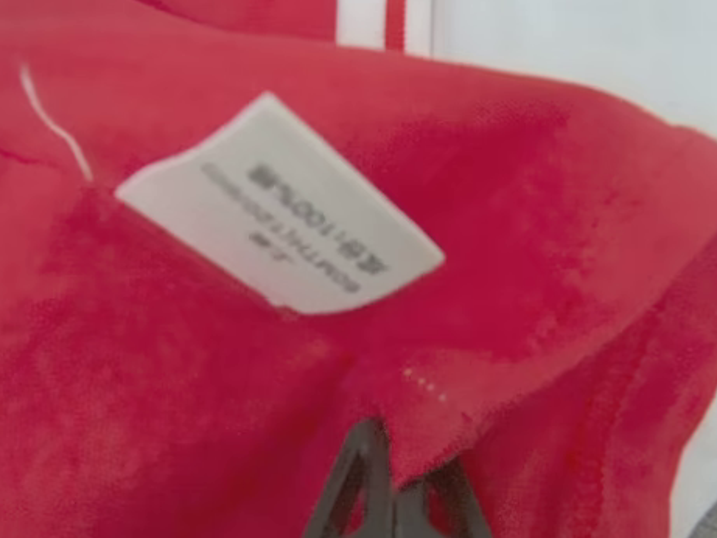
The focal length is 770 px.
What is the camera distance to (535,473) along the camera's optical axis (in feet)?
0.350

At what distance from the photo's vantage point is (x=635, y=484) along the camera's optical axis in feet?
0.362

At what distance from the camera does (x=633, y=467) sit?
0.110 metres

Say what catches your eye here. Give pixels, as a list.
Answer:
- white care label (279, 212)

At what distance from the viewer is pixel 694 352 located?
11.0cm

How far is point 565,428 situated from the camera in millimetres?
108

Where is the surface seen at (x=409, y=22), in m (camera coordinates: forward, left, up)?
(0.144, -0.010, 0.045)

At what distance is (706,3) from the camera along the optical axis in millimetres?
141

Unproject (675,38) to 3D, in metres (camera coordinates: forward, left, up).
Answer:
(0.139, -0.058, 0.042)

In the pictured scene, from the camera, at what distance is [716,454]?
0.376 ft

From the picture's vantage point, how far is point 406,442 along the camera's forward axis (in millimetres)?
94

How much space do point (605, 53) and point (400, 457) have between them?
0.089 meters
